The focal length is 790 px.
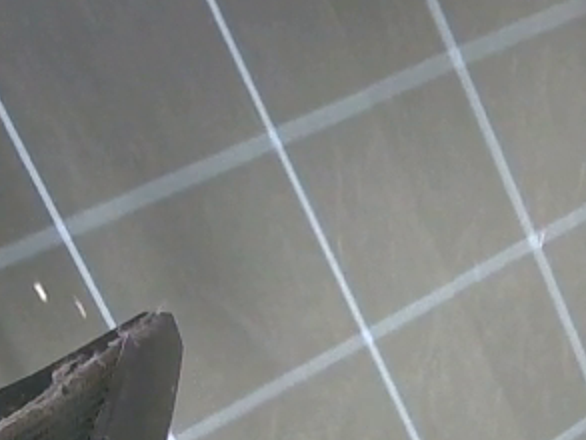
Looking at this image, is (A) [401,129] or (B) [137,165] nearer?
(B) [137,165]

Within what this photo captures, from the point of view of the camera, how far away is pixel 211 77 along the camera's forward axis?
0.384 metres

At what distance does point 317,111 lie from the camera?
395mm

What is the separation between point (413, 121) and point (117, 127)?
0.145 m

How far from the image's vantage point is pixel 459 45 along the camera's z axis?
41.6cm

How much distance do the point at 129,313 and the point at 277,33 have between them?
150mm

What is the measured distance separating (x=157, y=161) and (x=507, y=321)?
199 mm

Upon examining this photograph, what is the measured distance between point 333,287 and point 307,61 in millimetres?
113

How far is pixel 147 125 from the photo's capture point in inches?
14.80

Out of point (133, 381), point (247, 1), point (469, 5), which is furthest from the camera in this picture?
point (469, 5)

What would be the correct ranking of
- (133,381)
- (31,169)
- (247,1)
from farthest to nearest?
(247,1), (31,169), (133,381)

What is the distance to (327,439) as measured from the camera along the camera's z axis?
0.389 m

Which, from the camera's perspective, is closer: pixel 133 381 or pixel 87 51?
pixel 133 381

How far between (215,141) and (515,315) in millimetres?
184

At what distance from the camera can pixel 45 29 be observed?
36.8cm

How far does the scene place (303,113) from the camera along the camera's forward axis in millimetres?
394

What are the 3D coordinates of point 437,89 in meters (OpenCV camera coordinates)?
(0.076, -0.069, 0.412)

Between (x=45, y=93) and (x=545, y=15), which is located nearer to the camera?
(x=45, y=93)

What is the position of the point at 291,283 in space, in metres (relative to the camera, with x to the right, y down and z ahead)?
(0.000, 0.031, 0.388)

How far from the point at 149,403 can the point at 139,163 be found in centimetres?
24.7

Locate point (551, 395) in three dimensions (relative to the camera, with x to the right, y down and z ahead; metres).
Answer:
(0.143, 0.098, 0.421)

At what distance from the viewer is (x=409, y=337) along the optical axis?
1.319ft

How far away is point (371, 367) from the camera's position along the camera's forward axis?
1.301ft
